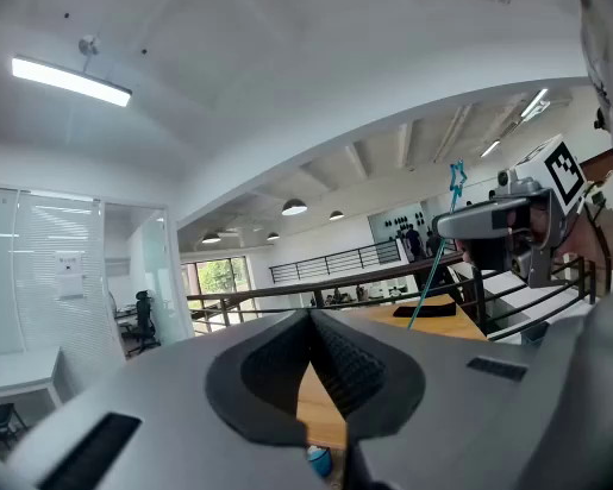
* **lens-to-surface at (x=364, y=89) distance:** 1.1 meters.
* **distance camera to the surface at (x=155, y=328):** 2.3 meters.
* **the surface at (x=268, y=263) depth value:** 8.0 meters.
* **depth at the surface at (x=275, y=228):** 7.4 meters.
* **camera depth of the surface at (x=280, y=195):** 5.5 meters.
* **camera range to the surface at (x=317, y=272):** 7.4 meters.
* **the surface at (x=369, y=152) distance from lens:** 4.4 meters.
